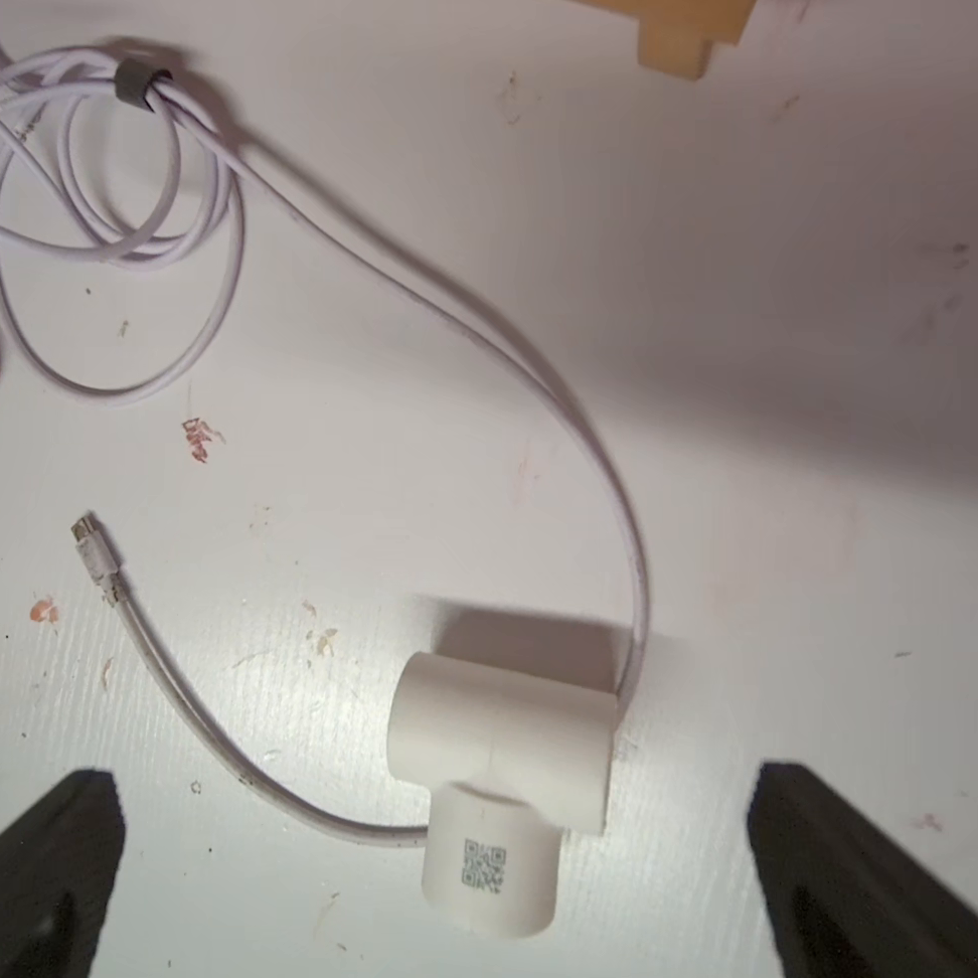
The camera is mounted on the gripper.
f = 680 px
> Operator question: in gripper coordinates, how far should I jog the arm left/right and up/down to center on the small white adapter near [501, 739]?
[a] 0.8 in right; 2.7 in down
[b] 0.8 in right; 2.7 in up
a
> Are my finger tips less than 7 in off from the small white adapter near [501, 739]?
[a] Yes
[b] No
a
